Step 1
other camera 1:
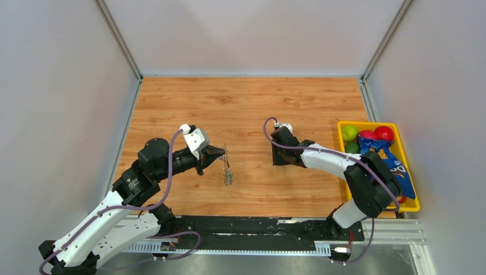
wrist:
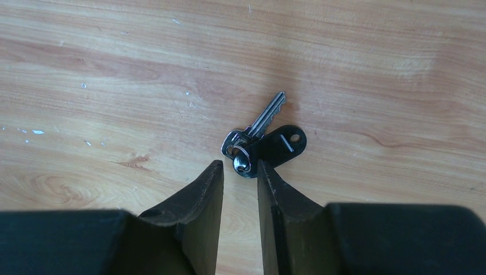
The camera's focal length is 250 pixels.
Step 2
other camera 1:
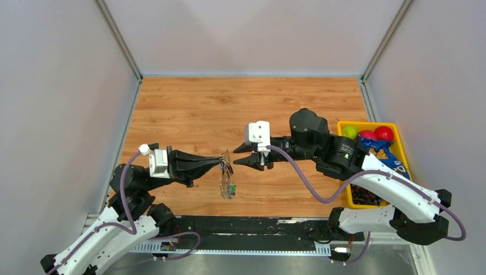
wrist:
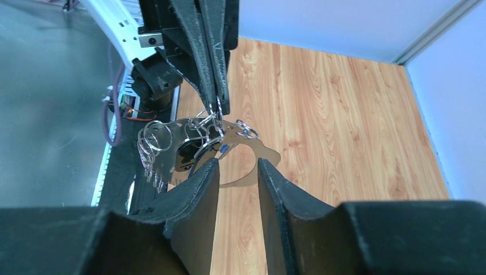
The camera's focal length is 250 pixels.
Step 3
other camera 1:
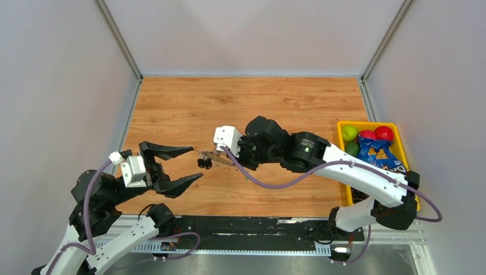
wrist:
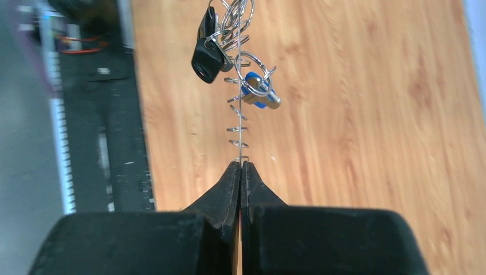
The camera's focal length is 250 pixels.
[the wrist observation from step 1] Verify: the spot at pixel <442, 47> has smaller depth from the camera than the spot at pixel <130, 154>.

Yes

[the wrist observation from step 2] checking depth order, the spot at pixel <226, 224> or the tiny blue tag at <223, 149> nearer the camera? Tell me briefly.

The tiny blue tag at <223, 149> is nearer the lens.

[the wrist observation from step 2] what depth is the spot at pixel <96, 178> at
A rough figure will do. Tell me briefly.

47 cm, roughly.

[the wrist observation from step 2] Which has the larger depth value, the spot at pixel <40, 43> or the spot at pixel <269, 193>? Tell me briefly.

The spot at pixel <40, 43> is the farther one.

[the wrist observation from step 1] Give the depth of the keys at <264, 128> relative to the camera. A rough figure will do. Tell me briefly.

Approximately 15 cm.

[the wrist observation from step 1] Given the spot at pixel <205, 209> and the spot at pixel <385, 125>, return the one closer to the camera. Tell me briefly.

Pretty sure it's the spot at pixel <205, 209>.

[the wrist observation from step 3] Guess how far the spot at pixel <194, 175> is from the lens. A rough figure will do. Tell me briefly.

It's roughly 42 cm from the lens.

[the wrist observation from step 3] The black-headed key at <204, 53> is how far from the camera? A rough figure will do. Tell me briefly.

Close to 16 cm.

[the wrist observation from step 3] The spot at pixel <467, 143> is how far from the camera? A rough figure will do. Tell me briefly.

Looks like 53 cm.

